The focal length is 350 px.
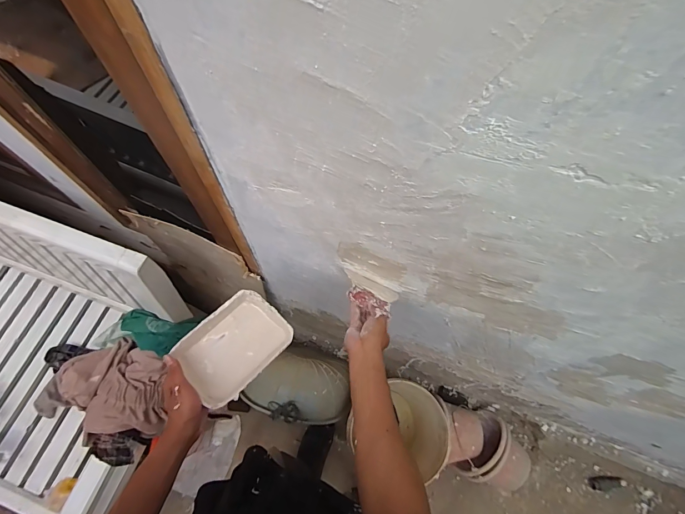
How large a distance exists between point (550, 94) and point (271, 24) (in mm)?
226

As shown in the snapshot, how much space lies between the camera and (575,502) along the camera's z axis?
1.433 metres

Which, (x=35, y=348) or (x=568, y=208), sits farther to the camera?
(x=35, y=348)

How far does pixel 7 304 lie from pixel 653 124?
5.561ft

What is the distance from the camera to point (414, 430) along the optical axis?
56.71 inches

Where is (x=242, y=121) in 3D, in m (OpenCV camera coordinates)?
(-0.121, -0.163, 0.429)

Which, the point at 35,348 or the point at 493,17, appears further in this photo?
the point at 35,348

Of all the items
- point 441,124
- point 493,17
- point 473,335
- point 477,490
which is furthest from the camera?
point 477,490

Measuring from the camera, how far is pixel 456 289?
621 mm

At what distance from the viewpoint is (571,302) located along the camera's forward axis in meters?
0.514

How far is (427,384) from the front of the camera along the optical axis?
5.024 ft

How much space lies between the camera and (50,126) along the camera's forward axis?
0.702m

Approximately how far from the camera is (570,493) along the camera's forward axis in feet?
4.730

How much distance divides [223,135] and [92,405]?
0.918 m

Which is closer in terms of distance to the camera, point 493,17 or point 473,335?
point 493,17

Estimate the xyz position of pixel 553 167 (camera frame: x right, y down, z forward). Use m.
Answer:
(0.187, -0.079, 0.321)

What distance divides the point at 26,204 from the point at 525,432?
7.205 feet

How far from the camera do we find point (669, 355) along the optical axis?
22.11 inches

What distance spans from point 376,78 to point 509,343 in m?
0.637

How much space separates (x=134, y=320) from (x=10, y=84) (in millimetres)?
627

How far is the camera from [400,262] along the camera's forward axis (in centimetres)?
60.7

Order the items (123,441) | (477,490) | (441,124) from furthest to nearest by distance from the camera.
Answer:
(477,490)
(123,441)
(441,124)

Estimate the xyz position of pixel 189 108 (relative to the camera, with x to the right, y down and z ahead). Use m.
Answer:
(-0.190, -0.184, 0.440)
